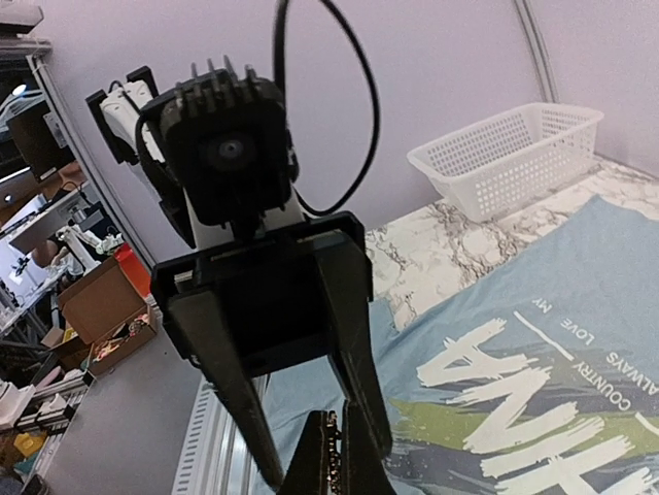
[request] What's the camera's distance to the brooch at (331, 450)?
Options: 4.3 cm | 7.2 cm | 2.6 cm | 12.1 cm
[reply] 7.2 cm
[request] Taking pixel (166, 431) as the closer one, how much farther is pixel (393, 197)?
Options: 33.1 cm | 18.2 cm
[reply] 33.1 cm
[request] Roughly how far is the brooch at (331, 450) from pixel (166, 431) in the actual scene?
Options: 26.5 cm | 49.7 cm
[reply] 49.7 cm
[request] how about pixel (95, 356), is it farther than 41 cm from the camera
Options: Yes | No
[reply] Yes
[request] Is pixel (417, 444) nearer than 10 cm to the camera or not?
Options: No | Yes
[reply] No
[request] What's the straight distance from pixel (351, 200) over to pixel (500, 324)?
Options: 47.0 cm | 25.3 cm | 13.6 cm
[reply] 47.0 cm
[request] Would you say pixel (500, 324) or pixel (351, 200) is farther from the camera?
Options: pixel (351, 200) | pixel (500, 324)
[reply] pixel (351, 200)
